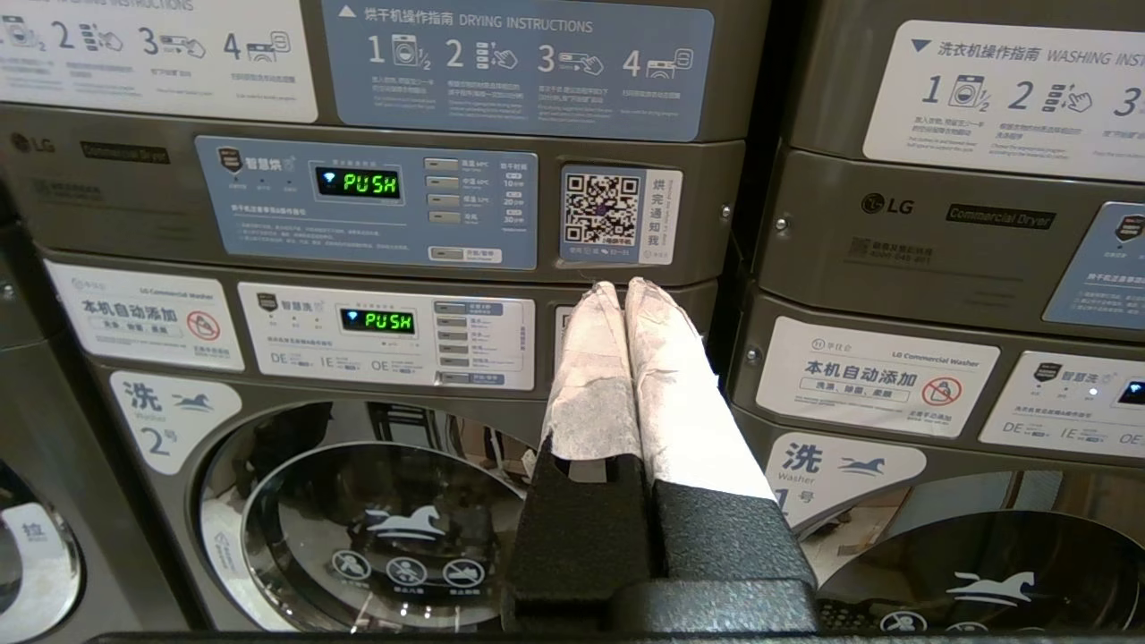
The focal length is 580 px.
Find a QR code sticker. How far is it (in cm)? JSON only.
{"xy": [602, 195], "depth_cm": 48.7}
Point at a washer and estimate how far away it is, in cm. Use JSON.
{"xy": [89, 573], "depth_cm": 80.9}
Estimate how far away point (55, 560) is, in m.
0.793
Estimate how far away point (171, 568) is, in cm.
83.4
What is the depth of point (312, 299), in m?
0.540
